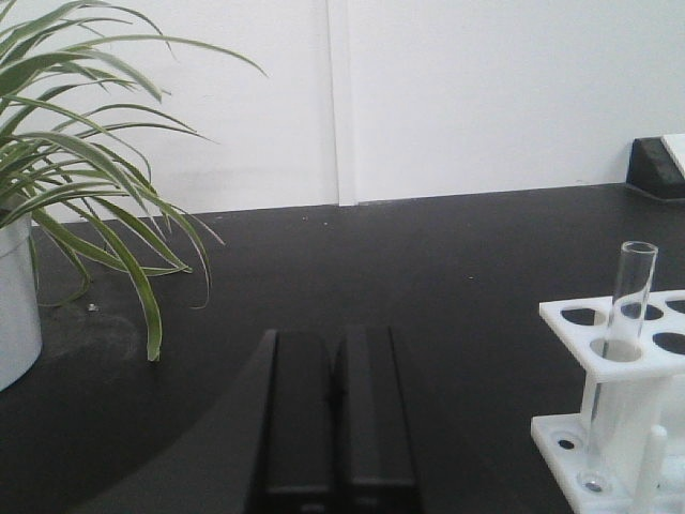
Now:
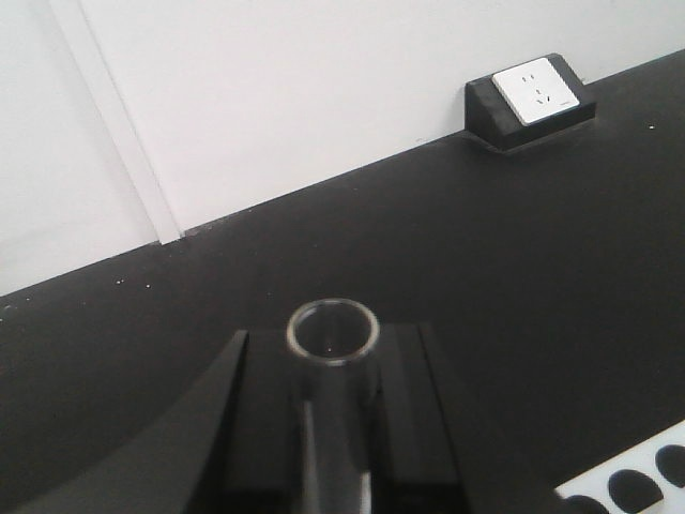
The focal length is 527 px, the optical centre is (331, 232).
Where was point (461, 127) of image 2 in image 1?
[623, 180]
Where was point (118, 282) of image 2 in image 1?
[302, 218]
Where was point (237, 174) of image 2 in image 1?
[413, 165]
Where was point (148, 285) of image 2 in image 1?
[325, 223]
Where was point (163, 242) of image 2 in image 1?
[341, 205]
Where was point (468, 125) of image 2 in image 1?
[629, 178]
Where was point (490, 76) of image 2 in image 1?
[659, 136]
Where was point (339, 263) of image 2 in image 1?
[489, 238]
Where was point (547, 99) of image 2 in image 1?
out of view
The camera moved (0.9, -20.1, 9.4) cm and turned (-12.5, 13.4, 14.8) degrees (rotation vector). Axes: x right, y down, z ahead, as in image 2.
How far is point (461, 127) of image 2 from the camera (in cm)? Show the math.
Same point in image 1: (623, 180)
Lens distortion: small
Corrected for the turn = (623, 180) rotated by (12.5, -13.4, -14.8) degrees = (455, 14)
Parallax in y = 14 - 127 = -113 px
Pixels from centre = 14 - 232 = -218 px
Depth = (focal length × move down - pixels from centre × move ahead) / parallax = (527 × (-20.1) - (-218) × 9.4) / (-113) = (-10592.7 - (-2049.2)) / (-113) = -8543.5 / (-113) = 75.6 cm
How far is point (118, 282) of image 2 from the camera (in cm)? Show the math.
Same point in image 1: (302, 218)
Lens distortion: small
Corrected for the turn = (302, 218) rotated by (12.5, -13.4, -14.8) degrees = (154, 123)
Parallax in y = 123 - 282 = -159 px
Pixels from centre = 123 - 232 = -109 px
Depth = (focal length × move down - pixels from centre × move ahead) / parallax = (527 × (-20.1) - (-109) × 9.4) / (-159) = (-10592.7 - (-1024.6)) / (-159) = -9568.1 / (-159) = 60.2 cm
